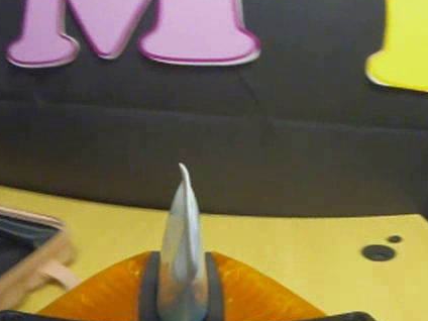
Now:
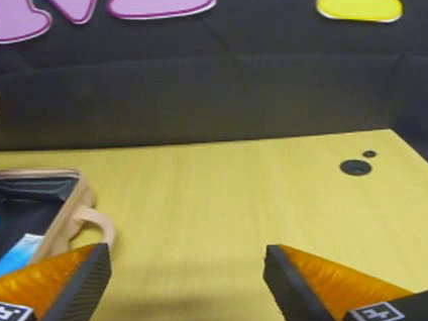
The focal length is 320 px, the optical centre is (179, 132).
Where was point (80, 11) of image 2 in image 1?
[110, 44]
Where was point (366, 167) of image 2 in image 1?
[390, 252]
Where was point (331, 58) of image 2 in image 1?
[373, 131]
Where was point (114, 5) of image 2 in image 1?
[148, 43]
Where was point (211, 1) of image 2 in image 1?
[253, 52]
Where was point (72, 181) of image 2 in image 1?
[53, 231]
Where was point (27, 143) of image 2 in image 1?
[21, 181]
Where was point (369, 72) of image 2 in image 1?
[411, 150]
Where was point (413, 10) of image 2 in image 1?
out of view
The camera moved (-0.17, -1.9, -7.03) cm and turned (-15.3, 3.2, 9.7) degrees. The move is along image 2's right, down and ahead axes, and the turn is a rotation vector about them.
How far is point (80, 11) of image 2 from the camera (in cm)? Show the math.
Same point in image 1: (110, 44)
Lens distortion: too large to triangulate
Depth by eye: about 44.3 cm
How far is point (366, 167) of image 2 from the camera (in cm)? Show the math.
Same point in image 1: (390, 252)
Lens distortion: too large to triangulate
Depth by eye: about 47.0 cm
